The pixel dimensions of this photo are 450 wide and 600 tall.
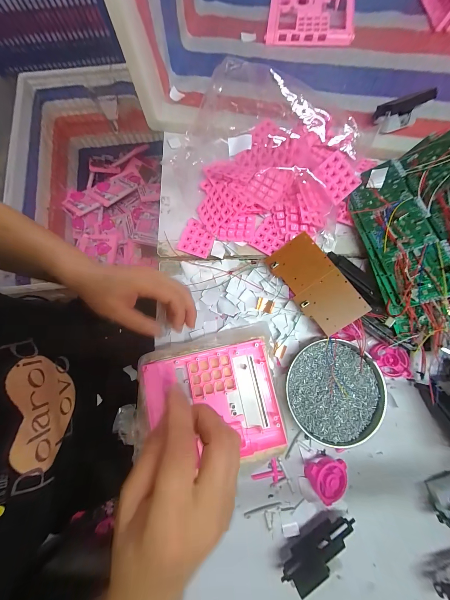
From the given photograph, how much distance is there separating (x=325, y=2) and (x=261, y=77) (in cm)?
24.1

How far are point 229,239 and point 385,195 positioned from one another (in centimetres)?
24.2

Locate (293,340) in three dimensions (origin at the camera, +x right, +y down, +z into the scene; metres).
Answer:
(0.104, 0.062, 0.333)

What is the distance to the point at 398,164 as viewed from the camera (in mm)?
331

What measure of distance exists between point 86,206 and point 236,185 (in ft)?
2.669

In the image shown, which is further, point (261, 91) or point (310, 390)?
point (261, 91)

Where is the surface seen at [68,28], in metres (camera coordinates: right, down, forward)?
(-0.850, -1.478, 1.199)

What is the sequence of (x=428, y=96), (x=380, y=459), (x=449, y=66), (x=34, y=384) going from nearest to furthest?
(x=34, y=384), (x=380, y=459), (x=428, y=96), (x=449, y=66)

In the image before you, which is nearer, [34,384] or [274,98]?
[34,384]

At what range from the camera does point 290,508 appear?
29.3 centimetres

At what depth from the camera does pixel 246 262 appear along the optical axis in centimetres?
36.7

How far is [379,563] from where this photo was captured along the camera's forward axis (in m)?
0.282

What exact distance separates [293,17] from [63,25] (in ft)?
5.030

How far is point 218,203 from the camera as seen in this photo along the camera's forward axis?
1.132 ft

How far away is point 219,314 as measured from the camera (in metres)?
0.348

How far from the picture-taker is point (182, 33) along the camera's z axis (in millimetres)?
429

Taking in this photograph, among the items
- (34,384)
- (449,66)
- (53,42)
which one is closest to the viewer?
(34,384)

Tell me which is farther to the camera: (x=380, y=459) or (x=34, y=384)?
(x=380, y=459)

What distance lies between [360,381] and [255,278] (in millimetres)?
213

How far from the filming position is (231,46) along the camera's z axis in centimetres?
44.2

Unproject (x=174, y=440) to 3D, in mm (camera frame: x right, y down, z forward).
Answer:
(-32, 88, 138)

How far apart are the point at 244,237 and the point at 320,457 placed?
1.105ft

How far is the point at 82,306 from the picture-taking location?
0.391 m
